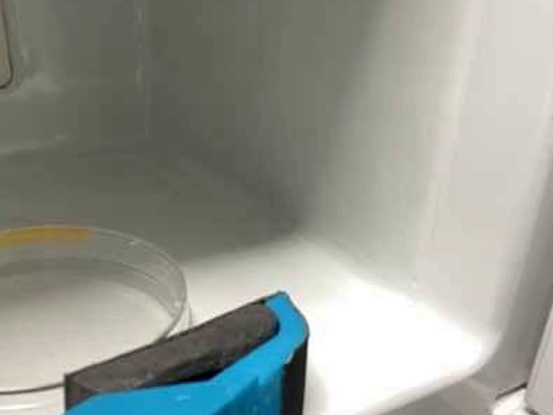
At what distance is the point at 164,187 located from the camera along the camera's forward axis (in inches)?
13.99

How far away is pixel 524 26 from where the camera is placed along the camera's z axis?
0.19 metres

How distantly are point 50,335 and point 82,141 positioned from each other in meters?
0.23

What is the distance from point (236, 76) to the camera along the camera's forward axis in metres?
0.33

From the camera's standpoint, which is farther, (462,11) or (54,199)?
(54,199)

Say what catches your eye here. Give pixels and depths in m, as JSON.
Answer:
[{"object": "petri dish", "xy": [23, 329], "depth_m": 0.205}]

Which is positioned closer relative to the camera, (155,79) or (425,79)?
(425,79)

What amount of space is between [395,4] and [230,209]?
133 millimetres

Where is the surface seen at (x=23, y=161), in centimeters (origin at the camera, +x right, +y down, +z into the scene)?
(-15.8, -2.9, 38.7)

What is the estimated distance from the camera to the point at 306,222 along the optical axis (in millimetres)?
296

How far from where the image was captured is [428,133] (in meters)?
0.23

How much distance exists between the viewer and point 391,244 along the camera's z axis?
0.817ft

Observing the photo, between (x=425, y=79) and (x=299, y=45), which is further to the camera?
(x=299, y=45)

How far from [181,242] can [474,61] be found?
146 mm

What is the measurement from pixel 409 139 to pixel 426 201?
2.3cm

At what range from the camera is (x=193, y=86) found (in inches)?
14.57

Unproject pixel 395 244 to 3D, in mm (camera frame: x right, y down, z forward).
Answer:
(45, 14, 247)

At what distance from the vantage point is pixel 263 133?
0.32m
